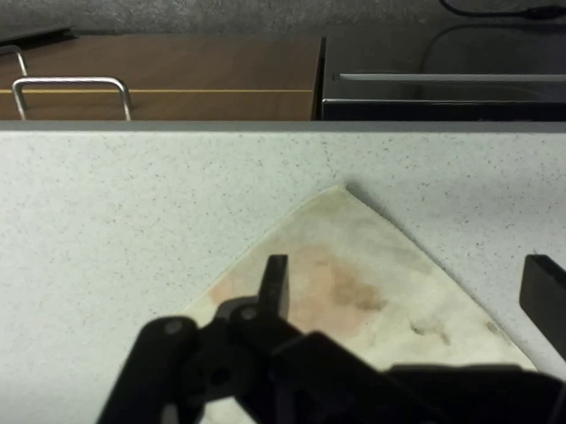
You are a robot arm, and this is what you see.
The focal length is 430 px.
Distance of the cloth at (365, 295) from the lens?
Approx. 0.359m
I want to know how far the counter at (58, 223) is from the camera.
Approx. 0.356m
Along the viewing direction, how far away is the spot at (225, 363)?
Approx. 0.115m
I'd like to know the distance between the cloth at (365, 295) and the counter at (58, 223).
Approx. 0.252m
